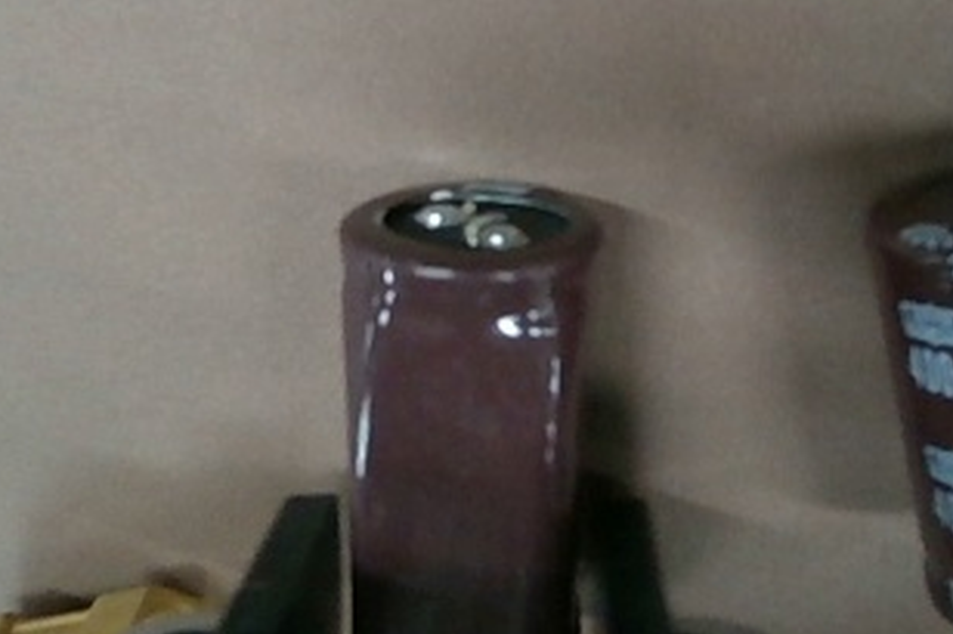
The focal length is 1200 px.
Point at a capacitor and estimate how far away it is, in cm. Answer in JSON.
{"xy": [456, 465], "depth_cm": 12.9}
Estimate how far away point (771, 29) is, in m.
0.139
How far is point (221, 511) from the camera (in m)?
0.169
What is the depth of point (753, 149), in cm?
14.4
